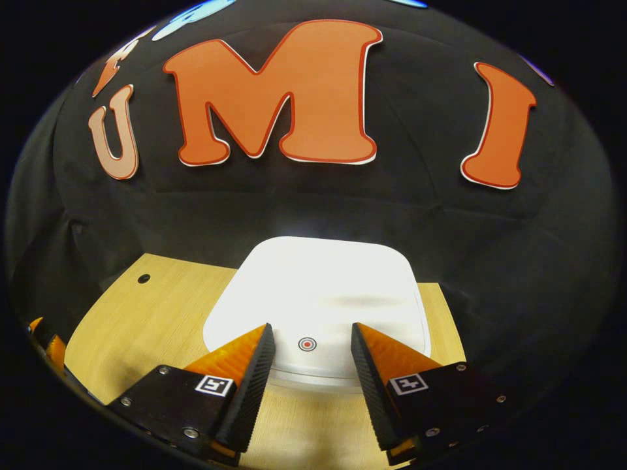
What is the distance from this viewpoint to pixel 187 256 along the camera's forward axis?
1.941 feet

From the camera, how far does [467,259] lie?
42.2 centimetres

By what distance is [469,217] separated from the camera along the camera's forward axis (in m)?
0.335

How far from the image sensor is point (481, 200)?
0.984 feet

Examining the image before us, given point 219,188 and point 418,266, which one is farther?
point 418,266

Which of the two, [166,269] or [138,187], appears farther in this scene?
[166,269]

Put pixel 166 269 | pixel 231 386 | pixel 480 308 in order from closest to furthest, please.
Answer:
1. pixel 231 386
2. pixel 480 308
3. pixel 166 269

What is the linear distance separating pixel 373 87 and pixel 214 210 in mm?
395

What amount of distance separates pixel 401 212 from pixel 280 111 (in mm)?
277

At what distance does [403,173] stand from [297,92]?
0.691 ft

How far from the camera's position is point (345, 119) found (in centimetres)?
24.2

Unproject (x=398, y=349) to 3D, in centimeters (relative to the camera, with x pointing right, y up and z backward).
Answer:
(5.1, -7.6, -9.8)

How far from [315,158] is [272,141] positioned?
7.1 centimetres

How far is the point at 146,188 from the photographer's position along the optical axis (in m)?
0.382

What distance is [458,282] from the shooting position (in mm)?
495

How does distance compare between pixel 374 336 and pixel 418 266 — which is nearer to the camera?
pixel 374 336

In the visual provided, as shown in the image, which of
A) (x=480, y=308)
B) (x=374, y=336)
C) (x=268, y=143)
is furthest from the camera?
(x=480, y=308)

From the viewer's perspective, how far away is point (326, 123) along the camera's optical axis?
25.0 cm

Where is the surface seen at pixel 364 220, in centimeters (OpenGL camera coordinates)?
(9.4, 3.1, -38.1)

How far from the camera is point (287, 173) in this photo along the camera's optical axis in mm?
326

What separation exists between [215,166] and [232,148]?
56 mm

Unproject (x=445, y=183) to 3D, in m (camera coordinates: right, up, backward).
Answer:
(0.225, 0.100, -0.296)

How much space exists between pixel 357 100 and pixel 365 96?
15mm
